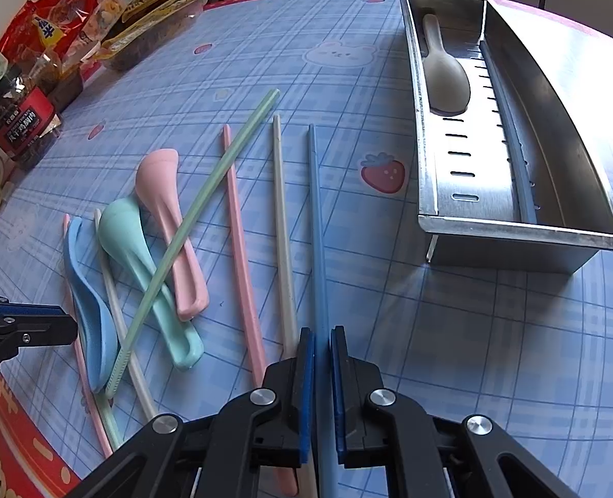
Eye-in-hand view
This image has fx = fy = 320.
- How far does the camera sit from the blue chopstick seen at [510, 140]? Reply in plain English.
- The blue chopstick seen at [510, 140] is at a depth of 0.158 meters.
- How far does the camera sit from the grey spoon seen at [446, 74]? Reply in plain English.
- The grey spoon seen at [446, 74] is at a depth of 0.178 meters.
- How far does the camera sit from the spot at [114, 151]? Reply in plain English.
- The spot at [114, 151] is at a depth of 0.248 meters.
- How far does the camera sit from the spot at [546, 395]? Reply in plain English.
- The spot at [546, 395] is at a depth of 0.096 meters.
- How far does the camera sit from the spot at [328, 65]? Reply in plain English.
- The spot at [328, 65] is at a depth of 0.234 meters.
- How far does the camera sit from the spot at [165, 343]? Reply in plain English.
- The spot at [165, 343] is at a depth of 0.136 meters.
